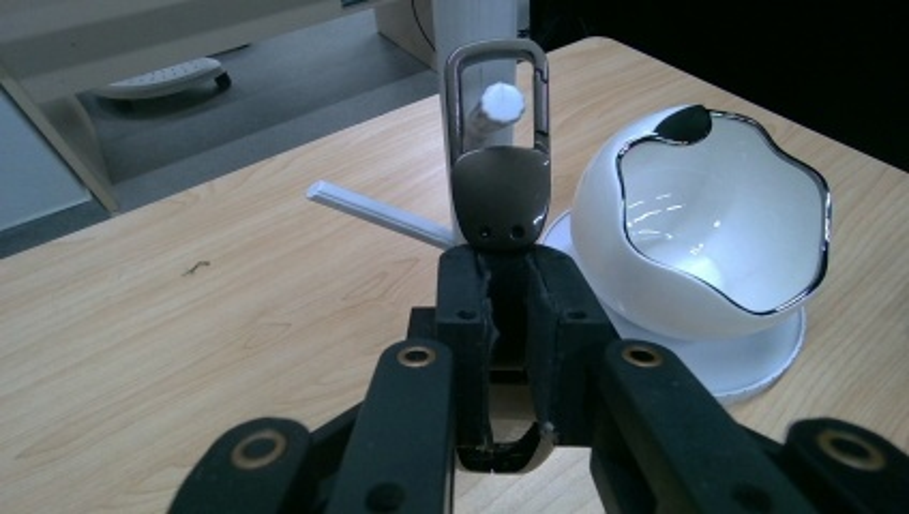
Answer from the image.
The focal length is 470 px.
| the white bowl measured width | 123 millimetres |
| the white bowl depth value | 300 millimetres |
